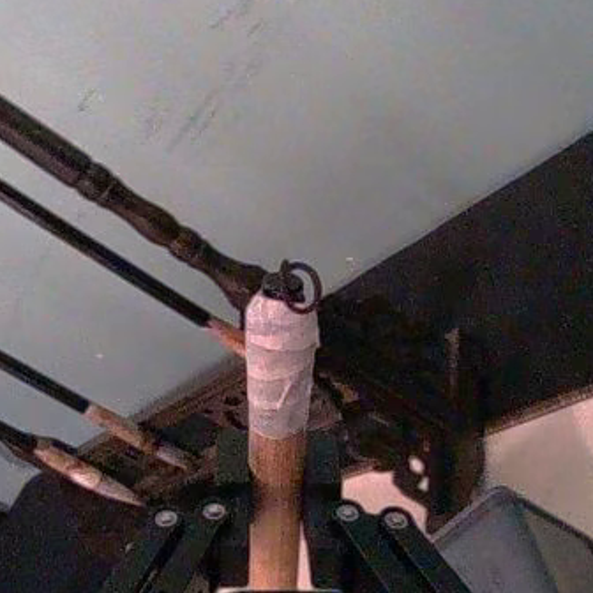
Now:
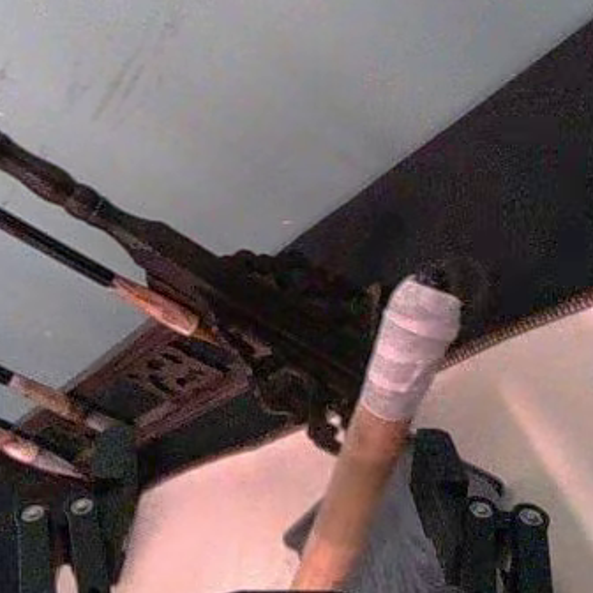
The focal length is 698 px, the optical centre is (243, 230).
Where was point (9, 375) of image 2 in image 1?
[86, 403]
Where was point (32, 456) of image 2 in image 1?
[95, 482]
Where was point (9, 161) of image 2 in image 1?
[120, 203]
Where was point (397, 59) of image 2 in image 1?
[476, 105]
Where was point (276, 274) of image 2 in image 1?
[361, 319]
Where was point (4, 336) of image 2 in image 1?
[56, 356]
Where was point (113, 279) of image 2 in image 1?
[209, 320]
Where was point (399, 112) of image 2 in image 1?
[473, 156]
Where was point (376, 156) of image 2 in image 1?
[447, 198]
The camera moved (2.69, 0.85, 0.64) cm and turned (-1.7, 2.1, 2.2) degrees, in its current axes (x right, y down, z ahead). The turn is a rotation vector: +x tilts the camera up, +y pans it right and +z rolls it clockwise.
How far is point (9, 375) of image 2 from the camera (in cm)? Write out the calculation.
Same point in image 1: (86, 403)
Lens distortion: small
Without the rotation = (86, 403) rotated by (1.7, -2.1, -2.2) degrees = (67, 389)
Disparity in x = 67 − 9 = 58 px
Pixels from centre = 67 − 243 = -176 px
Depth = (focal length × move right − pixels from centre × move ahead) ÷ disparity = (698 × 2.69 − (-176) × 0.64) ÷ 58 = (1877.62 − (-112.64)) ÷ 58 = 1990.26 ÷ 58 = 34.3 cm
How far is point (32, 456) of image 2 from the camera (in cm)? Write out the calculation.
Same point in image 1: (95, 482)
Lens distortion: small
Without the rotation = (95, 482) rotated by (1.7, -2.1, -2.2) degrees = (79, 467)
Disparity in x = 79 − 32 = 47 px
Pixels from centre = 79 − 243 = -164 px
Depth = (focal length × move right − pixels from centre × move ahead) ÷ disparity = (698 × 2.69 − (-164) × 0.64) ÷ 47 = (1877.62 − (-104.96)) ÷ 47 = 1982.58 ÷ 47 = 42.2 cm
